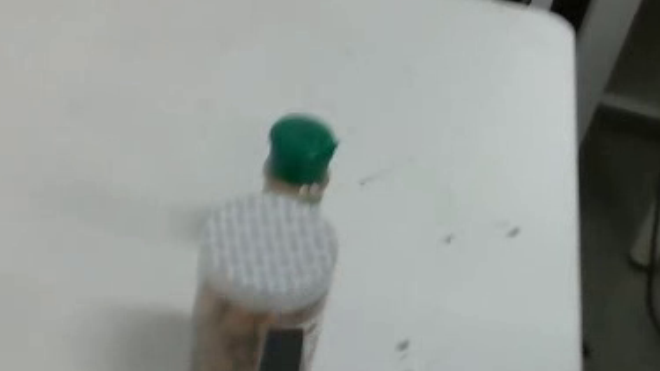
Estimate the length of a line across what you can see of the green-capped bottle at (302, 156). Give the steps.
Actual size ~ 3.2 cm
Opposite edges: (271, 149), (327, 163)
Size in pixels = sqrt((327 - 271)**2 + (163 - 149)**2) = 58 px
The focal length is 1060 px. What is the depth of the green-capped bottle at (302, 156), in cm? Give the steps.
Depth = focal length * actual size / size in pixels = 1060 * 3.2 / 58 = 58.5 cm
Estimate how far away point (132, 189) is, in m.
0.68
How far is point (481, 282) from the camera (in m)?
0.67
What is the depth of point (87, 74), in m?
0.75
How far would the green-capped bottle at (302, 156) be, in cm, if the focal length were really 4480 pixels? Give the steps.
Depth = focal length * actual size / size in pixels = 4480 * 3.2 / 58 = 247.2 cm
